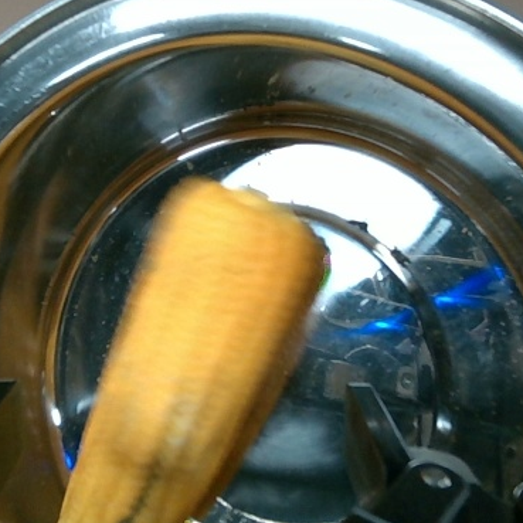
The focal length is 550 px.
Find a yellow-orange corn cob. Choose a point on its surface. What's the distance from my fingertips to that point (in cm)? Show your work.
Where the fingertips would meet: at (188, 397), depth ~ 16.4 cm
Yellow-orange corn cob: at (207, 343), depth ~ 15.1 cm
Ahead = object depth - fingertip depth = 15.1 - 16.4 = -1.3 cm
Right of the fingertips ~ 0.6 cm
Down from the fingertips ~ -2.0 cm
Total distance = sqrt(ahead**2 + right**2 + down**2) = sqrt((-1.3)**2 + 0.6**2 + (-2.0)**2) = 2.5 cm
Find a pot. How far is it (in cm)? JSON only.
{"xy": [484, 189], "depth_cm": 16.1}
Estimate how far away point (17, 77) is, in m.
0.161
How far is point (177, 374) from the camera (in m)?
0.152
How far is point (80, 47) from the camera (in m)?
0.157
